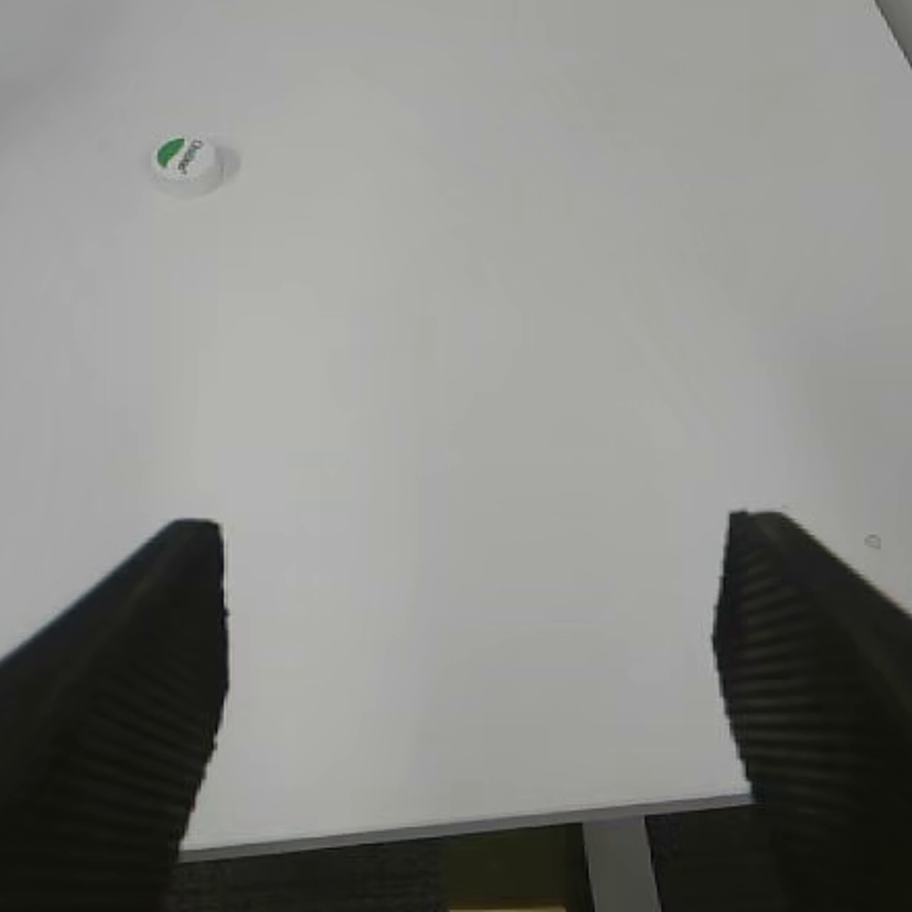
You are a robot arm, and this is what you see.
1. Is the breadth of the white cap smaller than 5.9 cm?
Yep
